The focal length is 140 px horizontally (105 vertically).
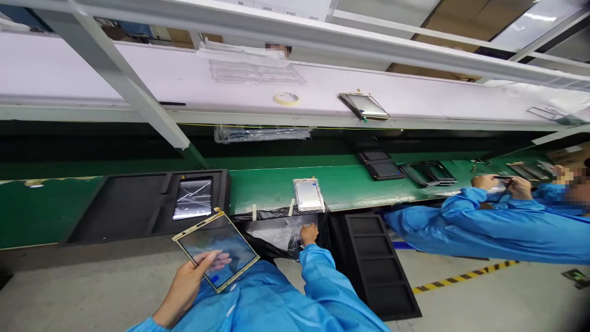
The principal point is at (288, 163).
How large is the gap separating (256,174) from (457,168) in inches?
61.92

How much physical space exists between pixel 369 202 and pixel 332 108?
68.7 centimetres

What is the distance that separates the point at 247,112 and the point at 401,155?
121.1cm

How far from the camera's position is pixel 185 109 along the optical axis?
40.4 cm

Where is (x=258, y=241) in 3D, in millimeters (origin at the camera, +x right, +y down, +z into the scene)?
(-153, 536, 738)

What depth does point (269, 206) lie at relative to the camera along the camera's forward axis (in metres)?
0.705

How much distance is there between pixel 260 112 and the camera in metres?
0.450

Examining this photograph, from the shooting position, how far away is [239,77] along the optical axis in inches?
21.83

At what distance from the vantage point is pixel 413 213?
1047 millimetres

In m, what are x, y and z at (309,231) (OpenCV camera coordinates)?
(0.091, 0.393, 0.618)

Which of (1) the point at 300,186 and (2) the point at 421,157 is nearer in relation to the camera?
(1) the point at 300,186

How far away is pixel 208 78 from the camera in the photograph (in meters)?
0.494

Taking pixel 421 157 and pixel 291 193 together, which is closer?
pixel 291 193

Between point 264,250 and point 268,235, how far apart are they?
0.135m

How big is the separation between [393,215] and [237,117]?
1.406 m

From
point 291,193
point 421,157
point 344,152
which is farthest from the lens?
point 344,152

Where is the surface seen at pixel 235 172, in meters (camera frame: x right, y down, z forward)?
(-0.298, 0.074, 0.811)

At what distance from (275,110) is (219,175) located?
429mm

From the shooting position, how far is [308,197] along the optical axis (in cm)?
75.4

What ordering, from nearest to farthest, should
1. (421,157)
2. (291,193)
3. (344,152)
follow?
(291,193) < (421,157) < (344,152)

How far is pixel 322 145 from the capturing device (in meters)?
1.406

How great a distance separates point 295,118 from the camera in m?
0.471

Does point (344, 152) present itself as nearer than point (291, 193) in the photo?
No
